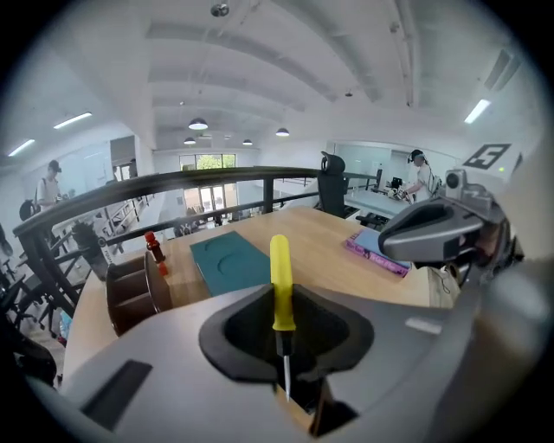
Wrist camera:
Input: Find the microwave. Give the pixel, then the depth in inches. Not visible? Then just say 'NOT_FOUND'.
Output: NOT_FOUND
Input: At which pixel can you see the dark railing, and how far away, in inches? Not visible? Then just say 'NOT_FOUND'.
Output: <172, 187>, 19.4 in
